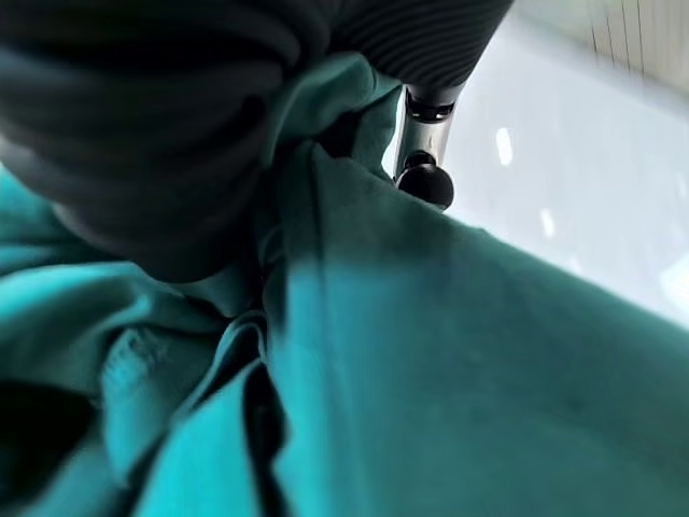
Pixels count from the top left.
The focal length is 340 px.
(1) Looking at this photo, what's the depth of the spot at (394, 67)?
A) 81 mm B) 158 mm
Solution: A)
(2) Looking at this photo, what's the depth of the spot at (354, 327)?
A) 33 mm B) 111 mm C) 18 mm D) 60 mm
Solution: D)
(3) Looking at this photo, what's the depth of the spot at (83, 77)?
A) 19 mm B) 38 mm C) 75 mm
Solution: B)
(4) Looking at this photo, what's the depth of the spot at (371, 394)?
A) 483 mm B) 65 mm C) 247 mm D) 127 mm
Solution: B)
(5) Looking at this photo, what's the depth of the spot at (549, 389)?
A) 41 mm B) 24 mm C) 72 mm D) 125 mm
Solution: C)
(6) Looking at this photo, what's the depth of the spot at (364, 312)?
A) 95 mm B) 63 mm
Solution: B)
